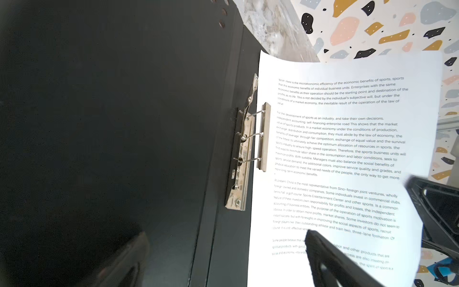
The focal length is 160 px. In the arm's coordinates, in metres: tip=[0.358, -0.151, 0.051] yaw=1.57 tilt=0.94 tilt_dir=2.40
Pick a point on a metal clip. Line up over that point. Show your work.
Metal clip: pixel (248, 149)
Going straight down, the gripper lands at: (192, 231)
Gap right in the image ≈ 0.064 m
Gap up in the image ≈ 0.066 m
Image right, in the arm's axes = (cos(yaw), sin(yaw)) = (cos(1.57), sin(1.57)) = (0.001, 1.000)
Image up, in the arm's axes = (-sin(yaw), cos(yaw)) = (-1.000, 0.001)
Move = gap right × image right + gap up × image up = 0.064 × (0.001, 1.000) + 0.066 × (-1.000, 0.001) = (-0.066, 0.064) m
Target = tip + move = (0.358, -0.151) + (-0.066, 0.064) = (0.292, -0.087) m
Length of the move = √((-0.066)² + 0.064²) = 0.092 m
Already lined up (within 0.02 m)? 0.092 ≥ 0.02, so no
